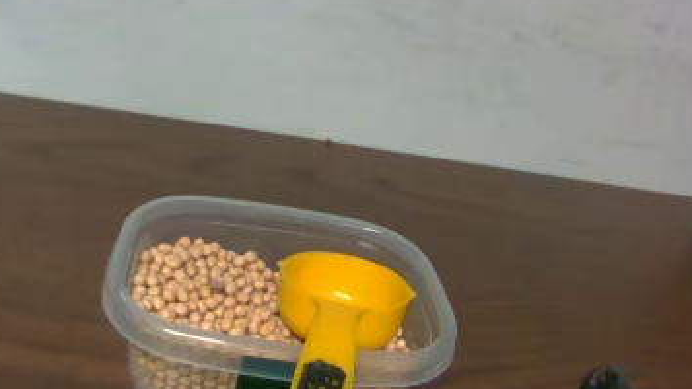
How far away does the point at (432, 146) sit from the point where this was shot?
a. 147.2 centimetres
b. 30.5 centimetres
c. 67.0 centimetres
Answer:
c
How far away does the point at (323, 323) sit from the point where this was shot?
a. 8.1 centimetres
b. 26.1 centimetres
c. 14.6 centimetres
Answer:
b
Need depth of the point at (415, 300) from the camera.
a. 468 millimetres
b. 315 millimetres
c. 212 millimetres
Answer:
b
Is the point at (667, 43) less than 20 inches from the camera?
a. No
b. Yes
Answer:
a
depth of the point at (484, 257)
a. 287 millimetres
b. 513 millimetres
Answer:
b
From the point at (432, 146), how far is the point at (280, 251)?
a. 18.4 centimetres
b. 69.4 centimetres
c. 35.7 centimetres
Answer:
c
